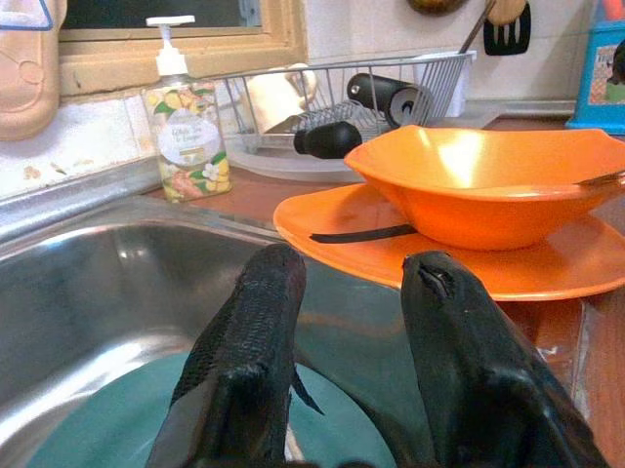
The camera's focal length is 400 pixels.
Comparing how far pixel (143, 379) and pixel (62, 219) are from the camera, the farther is pixel (62, 219).
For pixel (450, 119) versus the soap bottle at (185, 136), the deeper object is pixel (450, 119).
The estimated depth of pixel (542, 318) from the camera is 8.1 inches.
